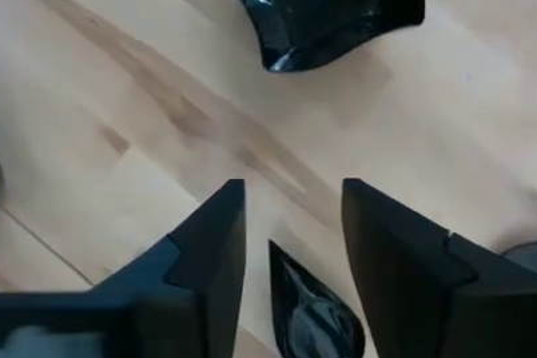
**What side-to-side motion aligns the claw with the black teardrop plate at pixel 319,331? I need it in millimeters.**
Around 22 mm to the right.

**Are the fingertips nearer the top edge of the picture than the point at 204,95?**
No.

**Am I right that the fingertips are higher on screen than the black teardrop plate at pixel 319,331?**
Yes.

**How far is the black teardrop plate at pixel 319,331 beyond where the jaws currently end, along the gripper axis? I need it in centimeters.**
That'd be 9.5 cm.

